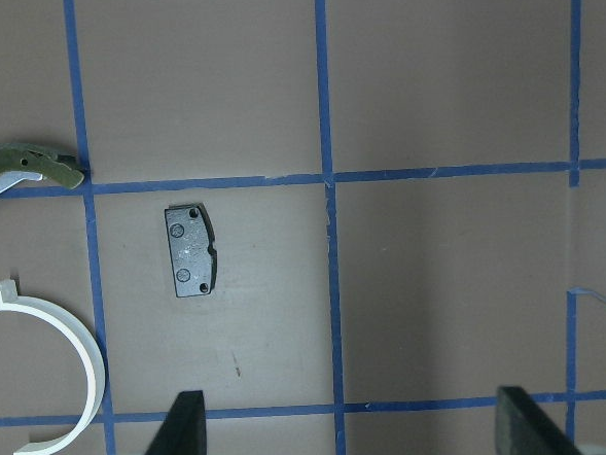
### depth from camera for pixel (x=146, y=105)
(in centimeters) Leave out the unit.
46.8

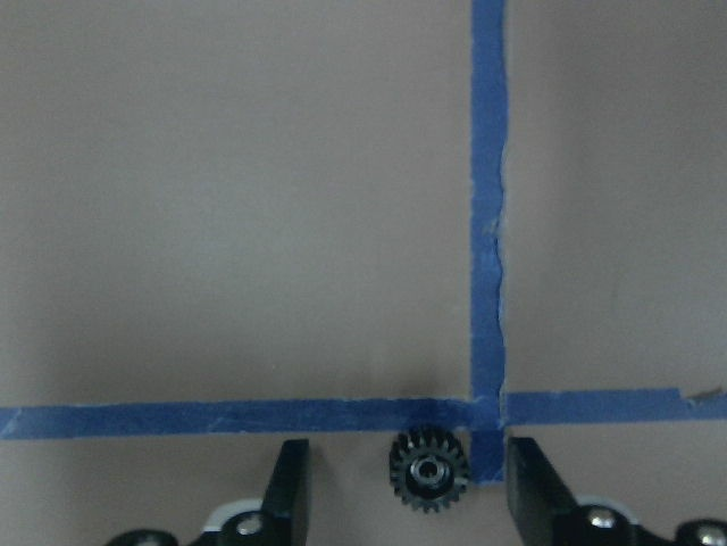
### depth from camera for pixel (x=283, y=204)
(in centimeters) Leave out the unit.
14.5

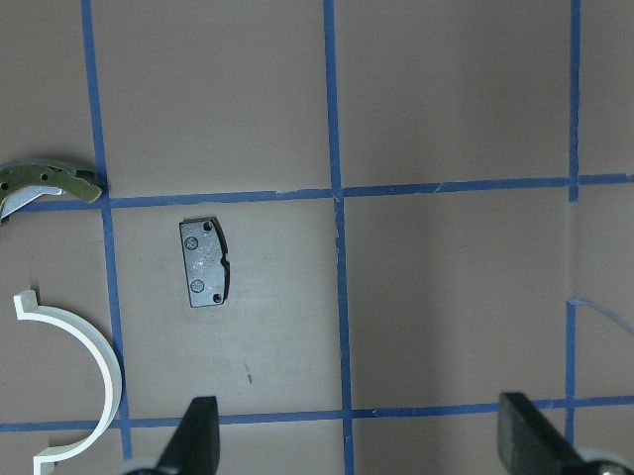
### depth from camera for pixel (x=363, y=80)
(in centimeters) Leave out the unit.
46.2

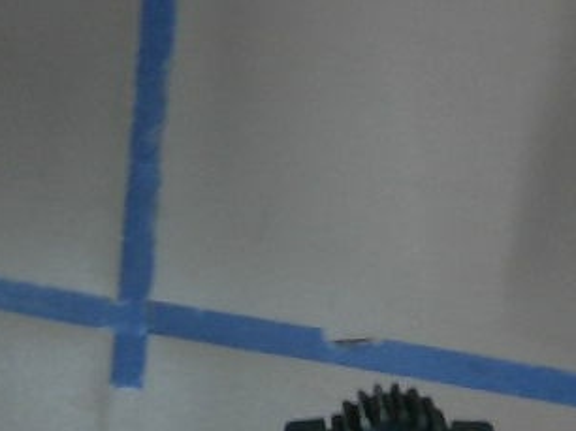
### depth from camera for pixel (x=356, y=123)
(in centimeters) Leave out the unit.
23.2

